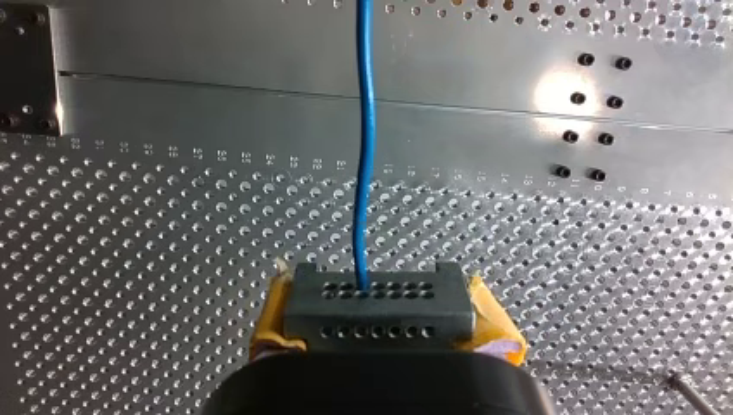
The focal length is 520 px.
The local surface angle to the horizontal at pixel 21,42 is 2°.
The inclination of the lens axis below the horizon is 74°.
